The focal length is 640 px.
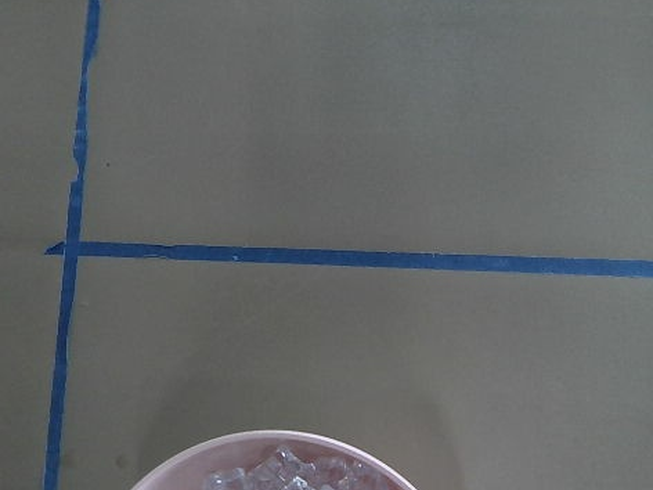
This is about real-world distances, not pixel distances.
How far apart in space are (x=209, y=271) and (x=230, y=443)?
0.453 ft

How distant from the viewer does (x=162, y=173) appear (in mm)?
436

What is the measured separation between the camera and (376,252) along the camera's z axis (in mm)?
409

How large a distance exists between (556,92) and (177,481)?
1.063ft

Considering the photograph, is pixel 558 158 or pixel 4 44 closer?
pixel 558 158

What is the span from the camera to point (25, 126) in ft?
1.492

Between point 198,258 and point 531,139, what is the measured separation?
9.00 inches

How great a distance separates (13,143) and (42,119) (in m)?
0.026

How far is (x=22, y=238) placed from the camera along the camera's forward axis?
1.461 feet

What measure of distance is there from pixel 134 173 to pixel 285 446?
0.210m

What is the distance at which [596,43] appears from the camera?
405mm

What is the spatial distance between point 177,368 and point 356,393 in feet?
0.387

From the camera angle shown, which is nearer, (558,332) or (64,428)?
(558,332)

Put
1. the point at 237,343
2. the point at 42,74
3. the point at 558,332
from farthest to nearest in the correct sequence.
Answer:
the point at 42,74, the point at 237,343, the point at 558,332

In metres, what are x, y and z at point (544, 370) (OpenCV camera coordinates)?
(0.134, 0.077, 0.386)

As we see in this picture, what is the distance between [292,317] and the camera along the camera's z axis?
41.2cm

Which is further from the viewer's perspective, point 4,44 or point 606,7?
point 4,44

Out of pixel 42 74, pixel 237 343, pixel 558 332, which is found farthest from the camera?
pixel 42 74

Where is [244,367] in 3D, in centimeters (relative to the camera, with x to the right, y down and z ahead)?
(-5.3, 7.9, 41.3)

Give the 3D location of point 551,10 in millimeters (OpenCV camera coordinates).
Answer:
(144, -151, 412)

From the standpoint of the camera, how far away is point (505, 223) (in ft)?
1.312

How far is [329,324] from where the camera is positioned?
0.408 m

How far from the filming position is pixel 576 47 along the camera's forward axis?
0.407 metres
